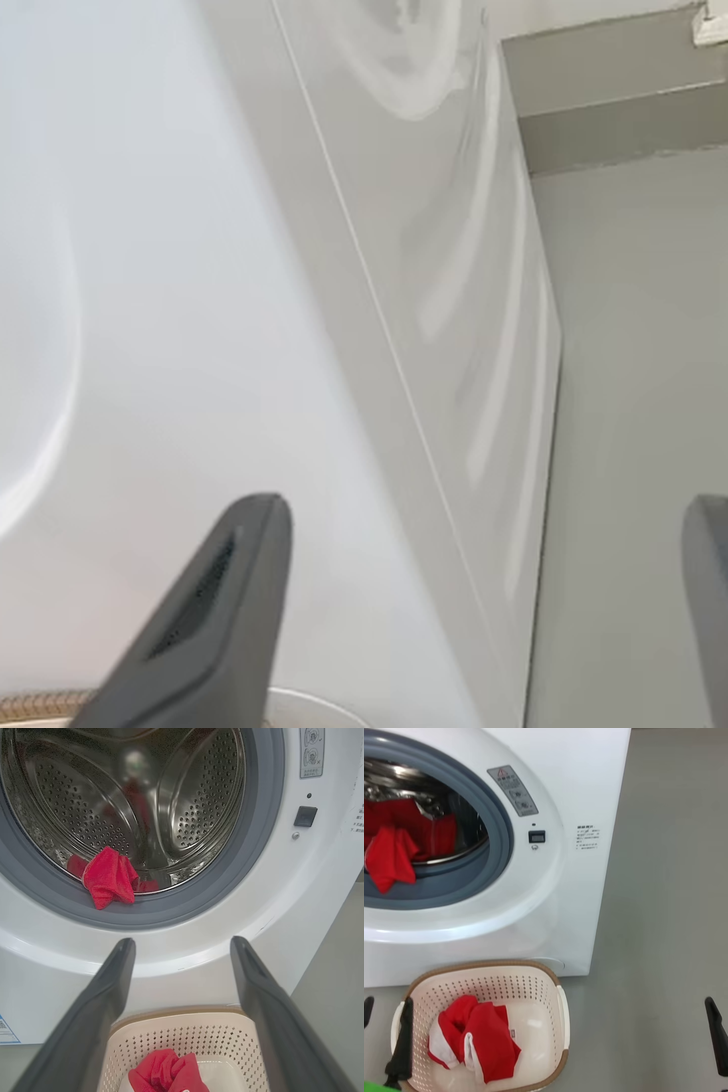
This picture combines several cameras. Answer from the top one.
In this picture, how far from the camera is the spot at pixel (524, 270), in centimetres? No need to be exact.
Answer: ~67 centimetres
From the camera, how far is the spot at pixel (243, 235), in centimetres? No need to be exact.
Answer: ~31 centimetres
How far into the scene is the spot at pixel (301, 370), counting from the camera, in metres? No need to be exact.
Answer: ~0.34 metres
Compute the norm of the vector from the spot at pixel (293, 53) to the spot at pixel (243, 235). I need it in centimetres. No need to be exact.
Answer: ~7 centimetres
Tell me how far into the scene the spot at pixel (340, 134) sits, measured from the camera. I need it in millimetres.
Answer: ~362 millimetres
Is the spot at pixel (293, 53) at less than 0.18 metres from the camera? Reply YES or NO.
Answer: NO
